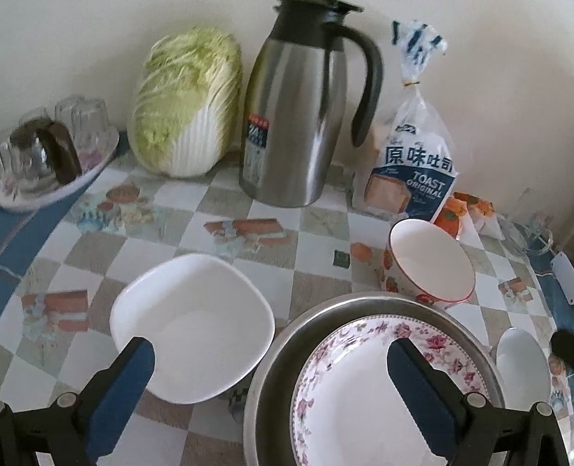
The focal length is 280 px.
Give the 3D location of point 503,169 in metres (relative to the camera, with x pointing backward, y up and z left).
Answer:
(-0.454, 0.144, -0.450)

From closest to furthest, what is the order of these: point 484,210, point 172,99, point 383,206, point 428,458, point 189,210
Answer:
point 428,458, point 172,99, point 189,210, point 383,206, point 484,210

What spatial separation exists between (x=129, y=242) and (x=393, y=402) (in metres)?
0.319

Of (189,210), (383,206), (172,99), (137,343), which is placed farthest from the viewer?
(383,206)

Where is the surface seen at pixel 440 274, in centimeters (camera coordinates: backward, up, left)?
(-30.3, -4.6, -18.5)

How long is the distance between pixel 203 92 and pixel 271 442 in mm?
335

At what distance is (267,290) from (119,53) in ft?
1.604

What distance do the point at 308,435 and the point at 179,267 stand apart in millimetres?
160

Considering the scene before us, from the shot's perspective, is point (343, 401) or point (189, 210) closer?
point (343, 401)

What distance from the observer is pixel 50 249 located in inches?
10.19

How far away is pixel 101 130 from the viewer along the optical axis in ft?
1.325

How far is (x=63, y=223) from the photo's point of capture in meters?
0.292

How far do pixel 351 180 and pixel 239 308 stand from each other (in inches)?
12.93

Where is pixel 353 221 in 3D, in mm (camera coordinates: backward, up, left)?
(-387, 17, -93)

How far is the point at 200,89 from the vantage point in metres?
0.282

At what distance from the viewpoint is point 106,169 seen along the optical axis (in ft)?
1.254

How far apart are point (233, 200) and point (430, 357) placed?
0.303m

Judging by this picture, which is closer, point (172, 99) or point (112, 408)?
point (112, 408)

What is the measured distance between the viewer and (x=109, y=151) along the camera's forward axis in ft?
1.318

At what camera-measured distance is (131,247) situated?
28.8cm

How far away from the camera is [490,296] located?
33.2cm

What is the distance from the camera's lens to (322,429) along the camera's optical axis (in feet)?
0.535

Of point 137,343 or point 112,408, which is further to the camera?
point 137,343
